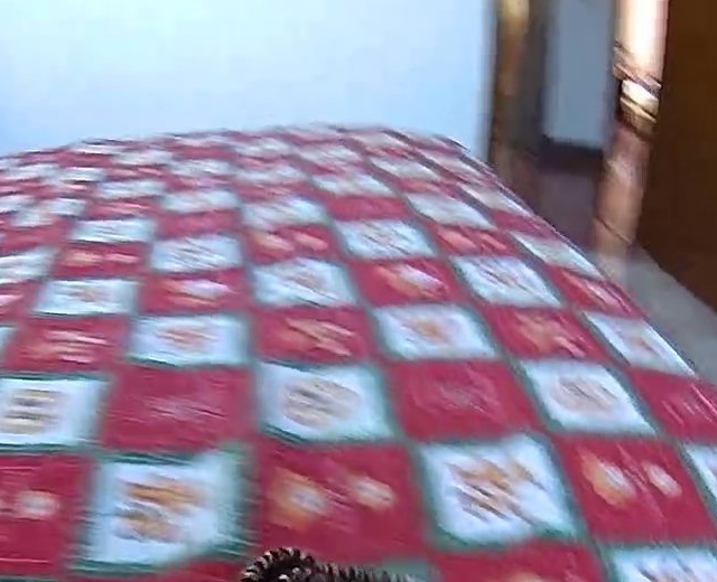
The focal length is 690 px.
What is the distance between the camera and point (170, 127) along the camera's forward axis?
202.8 centimetres

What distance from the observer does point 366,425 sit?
0.431 meters

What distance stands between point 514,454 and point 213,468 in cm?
18.6

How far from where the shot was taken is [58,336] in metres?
0.513

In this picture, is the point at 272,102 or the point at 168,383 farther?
the point at 272,102

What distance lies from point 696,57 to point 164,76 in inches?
71.59

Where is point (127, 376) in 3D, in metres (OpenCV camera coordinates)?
(-0.163, 0.058, 0.465)

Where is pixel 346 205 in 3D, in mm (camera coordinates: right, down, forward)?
(-11, -102, 813)

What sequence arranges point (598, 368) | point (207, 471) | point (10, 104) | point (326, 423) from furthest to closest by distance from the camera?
point (10, 104), point (598, 368), point (326, 423), point (207, 471)

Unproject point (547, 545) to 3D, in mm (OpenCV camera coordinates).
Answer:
(106, 129, 344)

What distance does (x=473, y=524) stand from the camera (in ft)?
1.165

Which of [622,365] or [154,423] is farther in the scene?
[622,365]

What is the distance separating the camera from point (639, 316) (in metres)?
0.642

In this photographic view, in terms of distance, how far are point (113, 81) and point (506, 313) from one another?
5.608 feet

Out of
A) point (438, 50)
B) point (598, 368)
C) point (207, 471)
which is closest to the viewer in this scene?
point (207, 471)

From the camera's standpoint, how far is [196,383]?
461mm

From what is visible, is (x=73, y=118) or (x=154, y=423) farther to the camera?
(x=73, y=118)

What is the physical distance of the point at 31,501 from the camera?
1.121 feet

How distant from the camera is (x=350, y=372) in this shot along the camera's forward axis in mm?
488

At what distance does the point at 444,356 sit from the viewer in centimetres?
51.9

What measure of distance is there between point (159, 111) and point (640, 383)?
1.796 m

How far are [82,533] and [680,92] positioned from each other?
8.604 feet

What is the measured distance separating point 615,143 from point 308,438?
4.309 m
